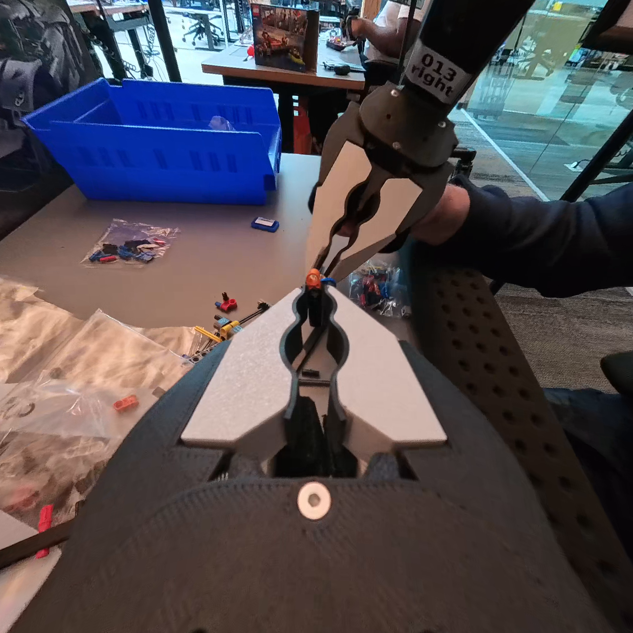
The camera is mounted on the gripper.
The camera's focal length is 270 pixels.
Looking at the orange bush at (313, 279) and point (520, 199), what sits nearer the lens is the orange bush at (313, 279).
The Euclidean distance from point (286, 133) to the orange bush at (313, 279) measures 166.8 centimeters.
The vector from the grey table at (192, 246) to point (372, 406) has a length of 34.5 centimeters.
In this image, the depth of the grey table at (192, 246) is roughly 34.5 centimeters.
